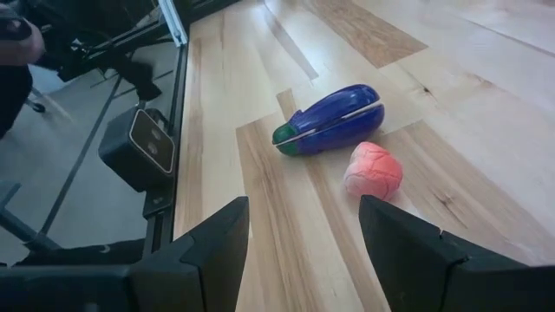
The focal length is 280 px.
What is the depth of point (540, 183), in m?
0.130
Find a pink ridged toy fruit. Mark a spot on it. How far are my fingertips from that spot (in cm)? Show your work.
Where the fingertips would meet: pixel (306, 205), depth ≈ 10.9 cm
Pink ridged toy fruit: pixel (373, 178), depth ≈ 13.8 cm
Forward = object depth - fingertip depth = 13.8 - 10.9 = 2.9 cm
Right of the fingertips ≈ 3.6 cm
Down from the fingertips ≈ -0.8 cm
Total distance = √(forward² + right² + down²) = √(2.9² + 3.6² + (-0.8)²) = 4.7 cm
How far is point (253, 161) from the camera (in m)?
0.207
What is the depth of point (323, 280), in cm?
13.3
